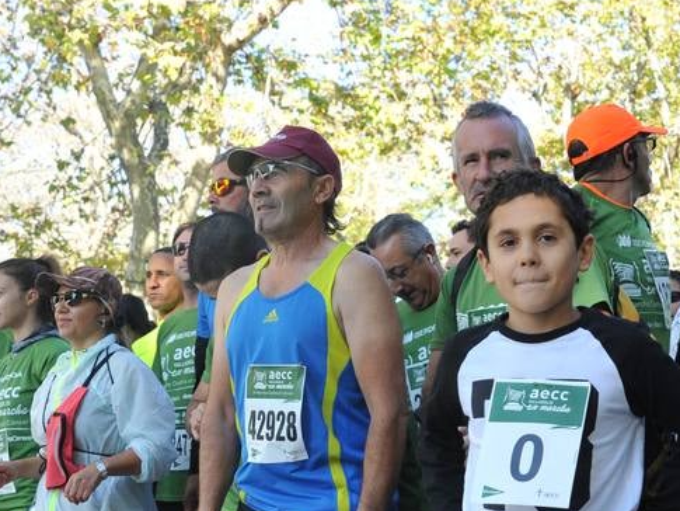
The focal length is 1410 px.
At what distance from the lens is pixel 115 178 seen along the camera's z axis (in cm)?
2225

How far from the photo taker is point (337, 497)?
4235 millimetres

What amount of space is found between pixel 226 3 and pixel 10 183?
20861 millimetres

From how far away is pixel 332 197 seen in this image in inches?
184

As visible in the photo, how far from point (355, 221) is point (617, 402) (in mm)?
35958

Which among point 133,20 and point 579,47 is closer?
point 133,20

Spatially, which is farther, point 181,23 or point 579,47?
point 579,47

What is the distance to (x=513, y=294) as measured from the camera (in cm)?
344

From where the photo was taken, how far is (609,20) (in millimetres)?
30923

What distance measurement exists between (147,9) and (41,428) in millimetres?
12498

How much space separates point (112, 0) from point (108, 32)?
449mm

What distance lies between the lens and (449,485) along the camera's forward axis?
3.61 m

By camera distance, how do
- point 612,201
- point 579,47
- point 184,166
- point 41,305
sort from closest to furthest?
point 612,201
point 41,305
point 184,166
point 579,47

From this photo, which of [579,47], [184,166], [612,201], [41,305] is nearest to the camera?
[612,201]

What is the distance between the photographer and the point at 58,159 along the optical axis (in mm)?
21669

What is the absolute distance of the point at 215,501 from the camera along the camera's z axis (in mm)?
4522

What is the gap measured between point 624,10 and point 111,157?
13.7m

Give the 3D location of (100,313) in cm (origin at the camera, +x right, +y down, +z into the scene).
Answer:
(-101, 25, 601)

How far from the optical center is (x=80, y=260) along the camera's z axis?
27.8 metres

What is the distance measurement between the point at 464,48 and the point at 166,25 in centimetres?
428

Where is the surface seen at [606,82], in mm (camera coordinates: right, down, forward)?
(5823, -3774, 30836)

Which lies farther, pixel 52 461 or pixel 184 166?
pixel 184 166

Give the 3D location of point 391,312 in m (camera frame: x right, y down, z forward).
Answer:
(0.16, 0.17, 4.32)
